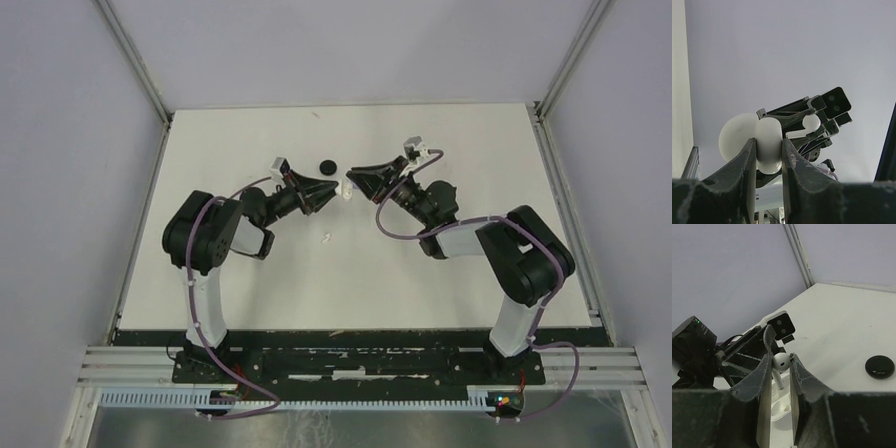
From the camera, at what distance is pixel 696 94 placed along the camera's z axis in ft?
2.406

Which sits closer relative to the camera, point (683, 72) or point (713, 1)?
point (683, 72)

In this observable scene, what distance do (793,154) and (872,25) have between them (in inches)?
34.60

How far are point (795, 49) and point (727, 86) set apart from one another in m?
0.300

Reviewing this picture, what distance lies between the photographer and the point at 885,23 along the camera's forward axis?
2.727 ft

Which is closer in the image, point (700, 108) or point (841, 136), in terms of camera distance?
point (700, 108)

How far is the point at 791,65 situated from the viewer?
79.0 centimetres

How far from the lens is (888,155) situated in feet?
7.920

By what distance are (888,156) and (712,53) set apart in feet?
7.859

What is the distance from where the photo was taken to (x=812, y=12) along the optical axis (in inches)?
29.29

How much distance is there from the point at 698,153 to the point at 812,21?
701 millimetres

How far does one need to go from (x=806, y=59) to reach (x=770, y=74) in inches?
6.11

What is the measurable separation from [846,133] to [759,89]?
47.6cm

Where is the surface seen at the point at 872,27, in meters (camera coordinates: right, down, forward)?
(0.354, -0.343, 0.822)

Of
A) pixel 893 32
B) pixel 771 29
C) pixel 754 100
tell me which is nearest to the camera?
pixel 771 29

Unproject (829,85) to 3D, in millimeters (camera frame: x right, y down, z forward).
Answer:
(192, -115, 860)

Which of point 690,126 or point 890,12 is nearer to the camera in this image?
point 690,126

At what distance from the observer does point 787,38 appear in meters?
0.751

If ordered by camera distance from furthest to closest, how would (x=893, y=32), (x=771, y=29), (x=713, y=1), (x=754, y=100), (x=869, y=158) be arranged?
(x=869, y=158) → (x=893, y=32) → (x=754, y=100) → (x=771, y=29) → (x=713, y=1)

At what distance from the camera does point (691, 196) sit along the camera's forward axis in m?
0.032

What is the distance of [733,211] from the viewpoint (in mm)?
51

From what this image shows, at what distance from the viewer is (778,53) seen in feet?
2.502

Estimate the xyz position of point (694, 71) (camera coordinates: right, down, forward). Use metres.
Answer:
(-0.326, -0.148, 0.704)
